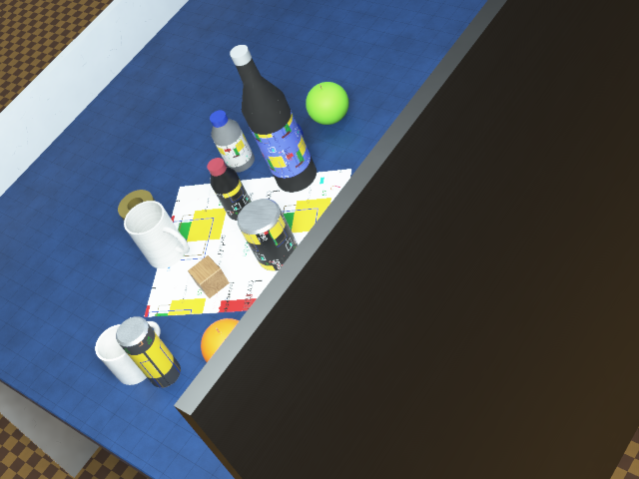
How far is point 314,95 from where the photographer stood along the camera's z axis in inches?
69.21

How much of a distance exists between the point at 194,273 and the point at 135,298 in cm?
13.6

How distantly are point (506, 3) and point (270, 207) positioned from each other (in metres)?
0.647

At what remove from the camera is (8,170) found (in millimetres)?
1949

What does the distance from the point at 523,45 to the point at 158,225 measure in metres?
0.772

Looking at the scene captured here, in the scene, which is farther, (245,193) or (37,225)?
(37,225)

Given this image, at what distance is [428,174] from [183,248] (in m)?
0.768

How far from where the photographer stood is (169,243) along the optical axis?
1665 mm

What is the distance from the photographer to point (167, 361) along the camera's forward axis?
59.22 inches

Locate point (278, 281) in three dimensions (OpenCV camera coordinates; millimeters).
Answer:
(-37, 38, 863)

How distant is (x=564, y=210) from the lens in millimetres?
1323

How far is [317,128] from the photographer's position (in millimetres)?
1807

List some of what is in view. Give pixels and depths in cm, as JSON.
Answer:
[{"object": "bottle", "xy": [231, 142], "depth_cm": 173.7}]

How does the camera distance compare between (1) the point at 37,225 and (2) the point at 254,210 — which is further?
(1) the point at 37,225

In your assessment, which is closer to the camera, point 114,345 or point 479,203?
point 479,203

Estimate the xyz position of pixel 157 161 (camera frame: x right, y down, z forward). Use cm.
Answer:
(-31.5, -15.2, 188.1)

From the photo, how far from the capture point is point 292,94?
188.7 cm

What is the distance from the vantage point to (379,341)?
1.022 meters
